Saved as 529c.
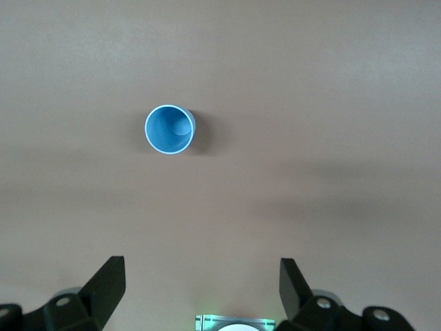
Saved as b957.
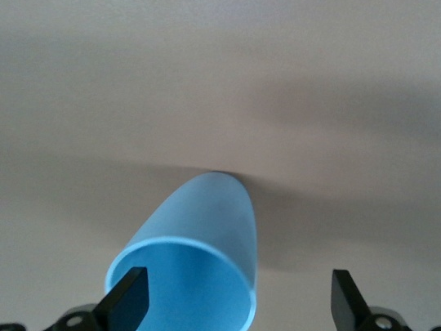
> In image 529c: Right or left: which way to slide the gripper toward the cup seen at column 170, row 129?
left
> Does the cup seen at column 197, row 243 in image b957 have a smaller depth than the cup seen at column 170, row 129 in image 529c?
yes
